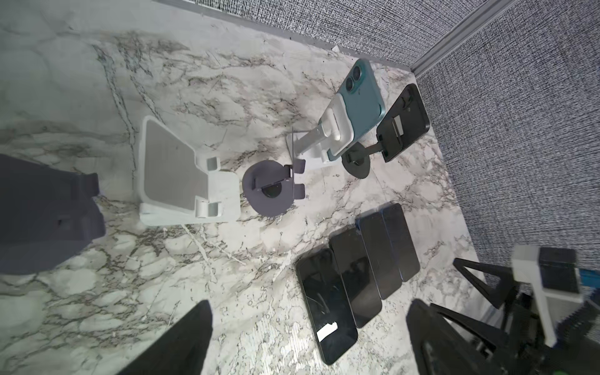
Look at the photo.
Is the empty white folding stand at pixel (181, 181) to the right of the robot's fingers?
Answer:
nope
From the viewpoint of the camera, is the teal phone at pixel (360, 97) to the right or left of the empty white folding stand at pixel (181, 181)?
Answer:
right
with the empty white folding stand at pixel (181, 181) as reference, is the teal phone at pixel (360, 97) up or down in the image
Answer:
up
